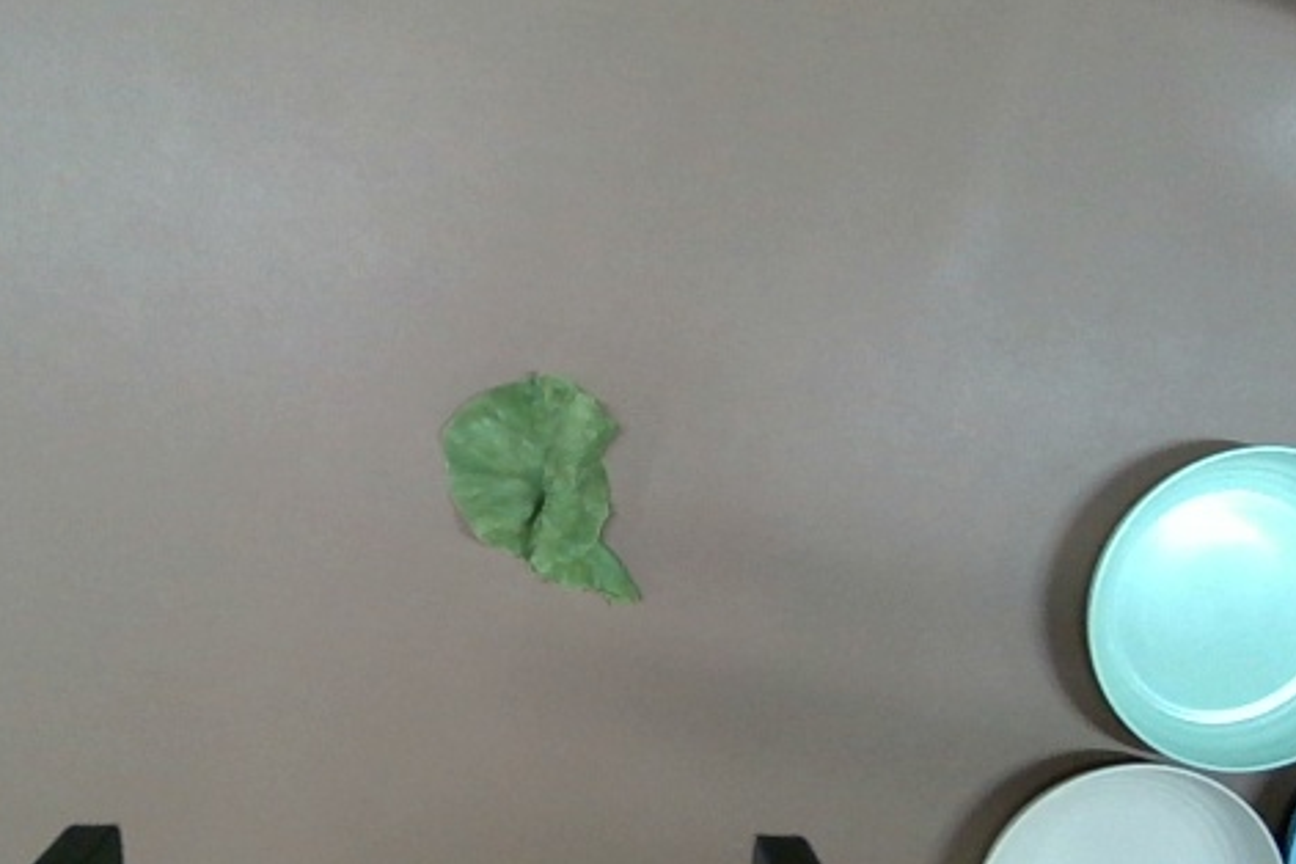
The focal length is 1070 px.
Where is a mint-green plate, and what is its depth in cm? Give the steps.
Location: (1234, 584)
Opposite edges: (1232, 452), (1232, 769)
Size in the image = 769 - 452 = 317 px
Actual size: about 19.4 cm
Distance = focal length * actual size / size in the image = 1070 * 19.4 / 317 = 65.5 cm
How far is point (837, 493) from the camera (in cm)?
64.2
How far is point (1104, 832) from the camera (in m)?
0.659
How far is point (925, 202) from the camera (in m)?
0.624
